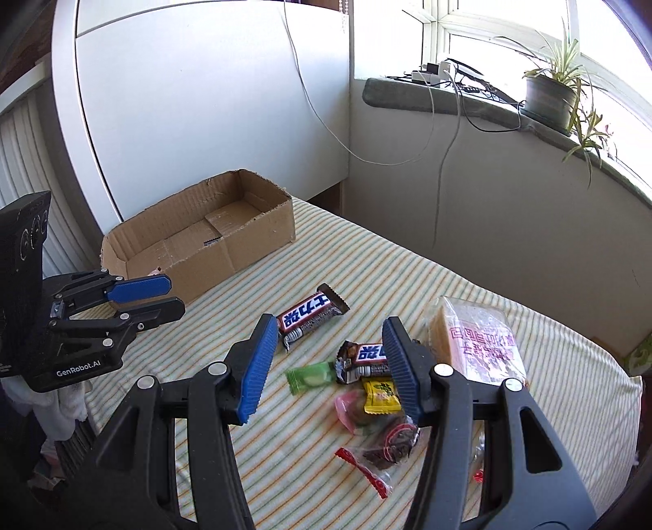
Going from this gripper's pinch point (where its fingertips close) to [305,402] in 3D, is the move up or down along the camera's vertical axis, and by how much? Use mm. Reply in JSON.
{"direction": "down", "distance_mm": 87}

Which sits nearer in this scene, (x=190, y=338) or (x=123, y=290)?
(x=123, y=290)

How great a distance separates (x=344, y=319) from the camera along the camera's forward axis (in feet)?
0.822

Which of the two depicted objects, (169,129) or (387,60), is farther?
(387,60)

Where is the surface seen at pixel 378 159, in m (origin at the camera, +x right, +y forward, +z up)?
(0.141, 0.651, 0.273)

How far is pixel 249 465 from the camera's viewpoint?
5.57 inches

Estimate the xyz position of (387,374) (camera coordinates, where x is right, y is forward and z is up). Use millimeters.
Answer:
(51, 195, -101)

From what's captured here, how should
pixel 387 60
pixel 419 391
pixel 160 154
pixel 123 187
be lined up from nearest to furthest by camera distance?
1. pixel 419 391
2. pixel 123 187
3. pixel 160 154
4. pixel 387 60

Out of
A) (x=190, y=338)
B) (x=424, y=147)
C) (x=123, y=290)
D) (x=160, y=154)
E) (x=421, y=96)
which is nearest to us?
(x=123, y=290)

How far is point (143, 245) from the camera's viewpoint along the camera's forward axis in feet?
1.060

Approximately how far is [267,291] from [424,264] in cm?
19.5

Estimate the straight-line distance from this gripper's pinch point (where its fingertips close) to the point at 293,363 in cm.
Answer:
11.2

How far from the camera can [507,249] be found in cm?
51.3

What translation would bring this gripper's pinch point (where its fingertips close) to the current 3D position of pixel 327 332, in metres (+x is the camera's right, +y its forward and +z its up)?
(-0.002, 0.112, -0.037)

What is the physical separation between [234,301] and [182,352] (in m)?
0.084

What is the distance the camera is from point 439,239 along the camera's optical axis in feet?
2.123

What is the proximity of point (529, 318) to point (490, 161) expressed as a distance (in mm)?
379

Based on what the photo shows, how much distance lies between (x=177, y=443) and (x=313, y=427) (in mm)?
126

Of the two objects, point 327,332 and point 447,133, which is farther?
point 447,133

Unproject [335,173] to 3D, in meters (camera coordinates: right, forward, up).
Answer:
(0.023, 0.719, 0.251)

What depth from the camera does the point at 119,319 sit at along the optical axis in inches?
4.59

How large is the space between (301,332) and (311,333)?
0.019 m

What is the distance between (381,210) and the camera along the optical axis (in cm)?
74.2

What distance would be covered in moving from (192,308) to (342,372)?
0.603ft

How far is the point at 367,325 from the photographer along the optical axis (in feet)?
0.804

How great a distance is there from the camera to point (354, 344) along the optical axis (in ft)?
0.706

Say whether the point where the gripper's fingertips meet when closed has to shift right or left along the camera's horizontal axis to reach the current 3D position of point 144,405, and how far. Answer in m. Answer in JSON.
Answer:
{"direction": "left", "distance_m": 0.056}
